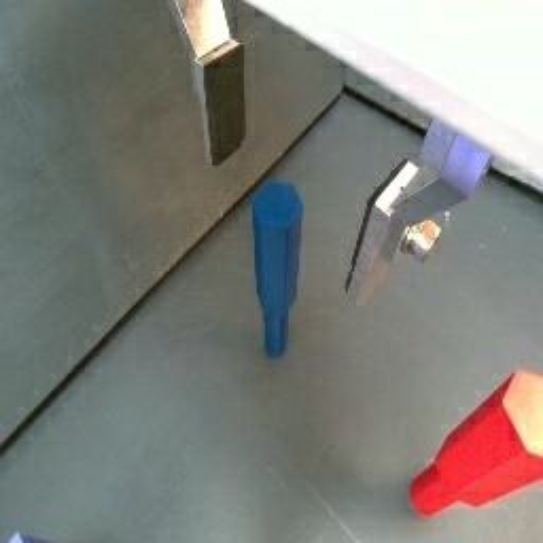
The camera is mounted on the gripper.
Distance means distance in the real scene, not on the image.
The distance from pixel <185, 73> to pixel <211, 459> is 20.6 centimeters.
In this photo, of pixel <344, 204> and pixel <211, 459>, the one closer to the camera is pixel <211, 459>.
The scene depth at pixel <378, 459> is 19.0 centimeters.
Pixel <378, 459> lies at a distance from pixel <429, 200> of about 13.5 centimeters.
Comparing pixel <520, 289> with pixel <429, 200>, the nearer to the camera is pixel <429, 200>.
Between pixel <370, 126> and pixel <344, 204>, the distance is 9.0 centimeters.
